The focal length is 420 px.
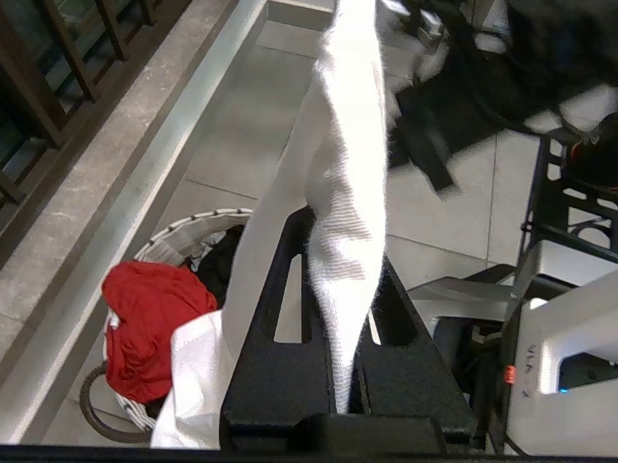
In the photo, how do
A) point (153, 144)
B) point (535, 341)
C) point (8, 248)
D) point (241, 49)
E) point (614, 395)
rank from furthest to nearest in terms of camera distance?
point (241, 49) → point (153, 144) → point (8, 248) → point (535, 341) → point (614, 395)

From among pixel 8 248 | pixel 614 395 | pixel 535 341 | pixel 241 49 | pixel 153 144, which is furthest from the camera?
pixel 241 49

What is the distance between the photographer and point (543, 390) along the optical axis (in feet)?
1.463

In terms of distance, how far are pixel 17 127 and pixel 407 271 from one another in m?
0.896

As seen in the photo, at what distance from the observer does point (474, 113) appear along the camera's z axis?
30.3 centimetres

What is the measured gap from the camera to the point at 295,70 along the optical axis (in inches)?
53.19

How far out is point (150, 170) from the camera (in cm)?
95.5

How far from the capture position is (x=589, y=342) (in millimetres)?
438

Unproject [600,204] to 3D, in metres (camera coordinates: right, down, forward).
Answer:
(0.417, -0.039, 0.617)

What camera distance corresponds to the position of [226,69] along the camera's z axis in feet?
4.091

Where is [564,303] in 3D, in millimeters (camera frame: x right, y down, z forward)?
(274, 77, 459)

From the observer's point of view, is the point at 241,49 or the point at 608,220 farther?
the point at 241,49

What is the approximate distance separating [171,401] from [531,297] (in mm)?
503

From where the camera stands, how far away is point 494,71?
0.953ft

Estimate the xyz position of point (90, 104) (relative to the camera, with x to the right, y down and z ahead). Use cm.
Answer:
(-44.6, -25.9, 83.1)

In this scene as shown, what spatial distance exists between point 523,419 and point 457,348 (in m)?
0.298

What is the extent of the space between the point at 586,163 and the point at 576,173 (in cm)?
1.8

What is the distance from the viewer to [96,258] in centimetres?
82.9

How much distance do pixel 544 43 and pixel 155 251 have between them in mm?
601

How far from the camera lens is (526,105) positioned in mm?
296

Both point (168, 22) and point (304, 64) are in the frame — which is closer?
point (168, 22)

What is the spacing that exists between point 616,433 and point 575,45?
285mm
